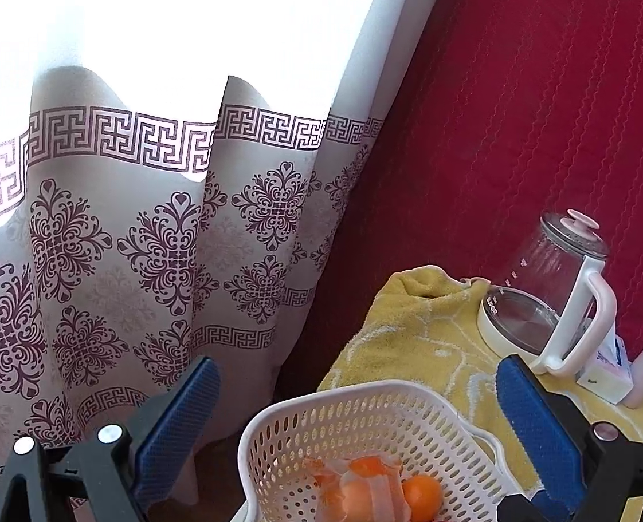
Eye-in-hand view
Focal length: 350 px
How far is pixel x=334, y=135 beyond pixel x=285, y=213 as seen from the camera in centimetres? Tell me briefly. Estimated 9.1 cm.
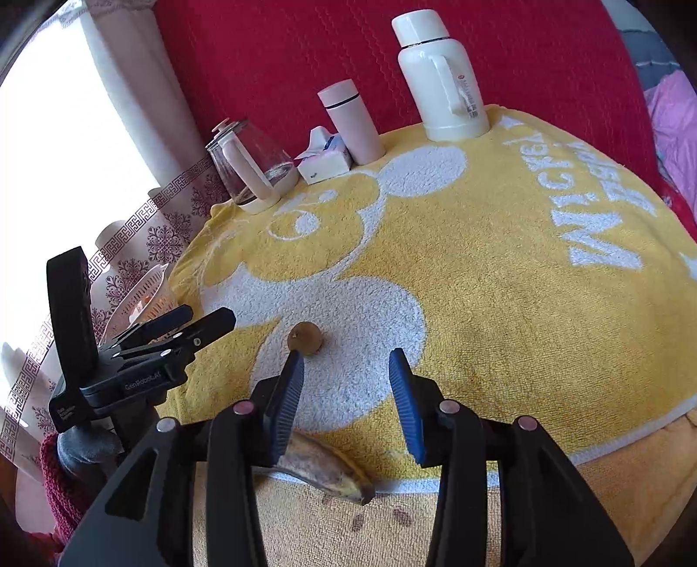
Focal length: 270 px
How far is pixel x=353, y=354 beyond pixel x=461, y=383 as seen from the camera in centimetres? Tell me briefly. Estimated 5.2 cm.
